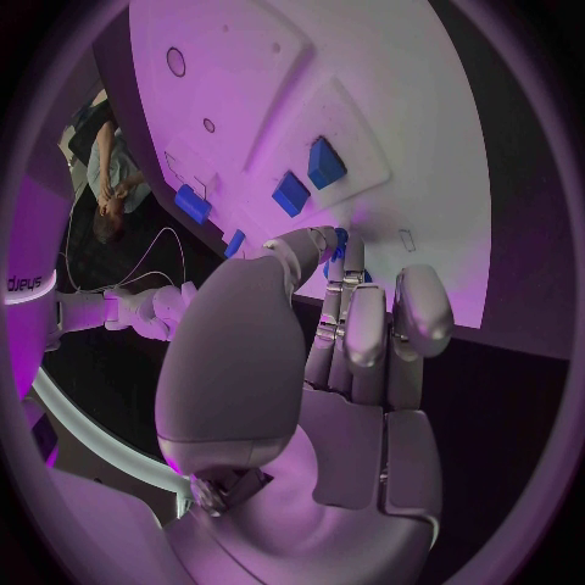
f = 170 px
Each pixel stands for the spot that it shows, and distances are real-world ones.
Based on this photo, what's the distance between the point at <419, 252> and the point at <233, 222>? 0.253 m.
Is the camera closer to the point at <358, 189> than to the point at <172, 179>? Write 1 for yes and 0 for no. 1
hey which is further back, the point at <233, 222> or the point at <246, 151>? The point at <233, 222>.
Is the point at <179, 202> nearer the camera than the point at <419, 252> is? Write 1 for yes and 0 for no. 0
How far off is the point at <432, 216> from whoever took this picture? 0.078 m.
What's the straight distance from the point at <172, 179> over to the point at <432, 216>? 0.390 m.
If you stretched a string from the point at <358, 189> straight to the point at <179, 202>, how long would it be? 0.280 m.
